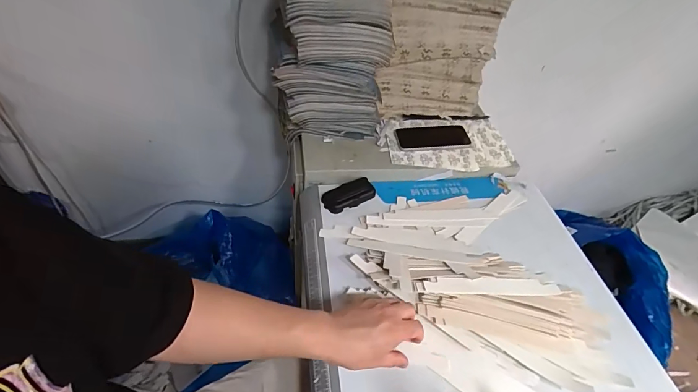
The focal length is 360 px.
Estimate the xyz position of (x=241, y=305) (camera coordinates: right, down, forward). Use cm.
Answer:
(-12.5, 12.7, 41.7)

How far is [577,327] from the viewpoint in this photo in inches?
21.62

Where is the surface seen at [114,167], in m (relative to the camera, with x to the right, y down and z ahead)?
(-0.724, -0.087, 1.106)

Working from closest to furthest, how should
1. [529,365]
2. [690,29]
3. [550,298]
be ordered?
[529,365]
[550,298]
[690,29]

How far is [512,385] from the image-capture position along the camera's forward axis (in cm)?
49.3

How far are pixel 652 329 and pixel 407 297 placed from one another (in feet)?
3.567

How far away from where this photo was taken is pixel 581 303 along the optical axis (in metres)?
0.583

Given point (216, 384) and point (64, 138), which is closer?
point (216, 384)

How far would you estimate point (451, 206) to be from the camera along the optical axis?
72.2cm

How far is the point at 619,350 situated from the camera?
0.537m

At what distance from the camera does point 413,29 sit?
0.723 meters

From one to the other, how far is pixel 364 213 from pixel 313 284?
0.561 feet

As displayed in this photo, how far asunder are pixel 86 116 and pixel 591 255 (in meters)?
1.832

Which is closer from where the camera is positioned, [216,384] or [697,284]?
[216,384]

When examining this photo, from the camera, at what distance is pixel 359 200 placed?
71.2 centimetres

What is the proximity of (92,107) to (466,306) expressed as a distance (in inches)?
43.86

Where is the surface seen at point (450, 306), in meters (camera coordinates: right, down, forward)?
(0.154, 0.167, 0.541)

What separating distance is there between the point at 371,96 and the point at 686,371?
148.1cm

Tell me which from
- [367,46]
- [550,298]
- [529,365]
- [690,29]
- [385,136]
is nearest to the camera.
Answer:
[529,365]

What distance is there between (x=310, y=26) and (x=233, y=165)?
2.159 feet

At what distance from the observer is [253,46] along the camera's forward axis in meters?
0.854

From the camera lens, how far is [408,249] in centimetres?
63.3

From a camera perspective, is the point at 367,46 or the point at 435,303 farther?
the point at 367,46
